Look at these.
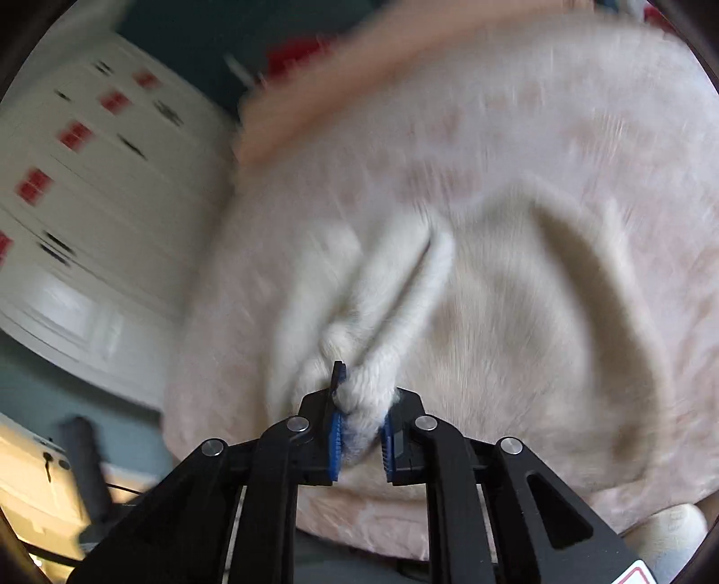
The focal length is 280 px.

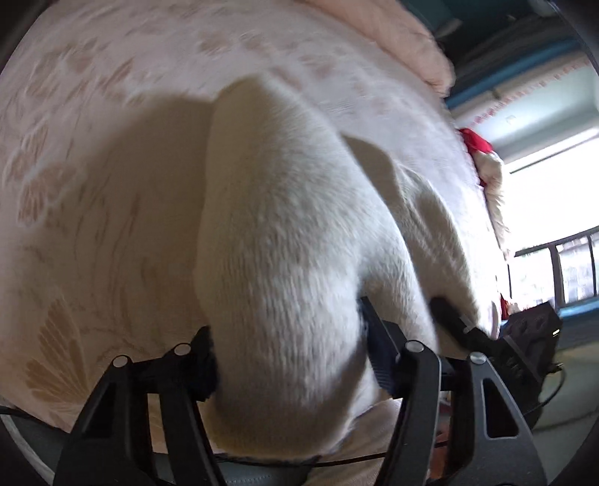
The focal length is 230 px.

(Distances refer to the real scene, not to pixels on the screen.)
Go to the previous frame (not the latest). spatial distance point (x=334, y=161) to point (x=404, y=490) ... 58.0 cm
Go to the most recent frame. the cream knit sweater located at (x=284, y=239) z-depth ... 8.8 cm
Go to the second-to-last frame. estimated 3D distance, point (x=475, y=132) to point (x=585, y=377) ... 34.2 cm
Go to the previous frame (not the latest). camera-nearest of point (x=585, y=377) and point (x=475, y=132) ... Point (x=585, y=377)
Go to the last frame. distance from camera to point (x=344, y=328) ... 8.8 cm
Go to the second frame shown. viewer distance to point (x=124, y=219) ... 13.4 cm
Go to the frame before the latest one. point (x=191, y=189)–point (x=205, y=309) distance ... 125.3 cm
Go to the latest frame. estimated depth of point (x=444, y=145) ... 64.6 cm
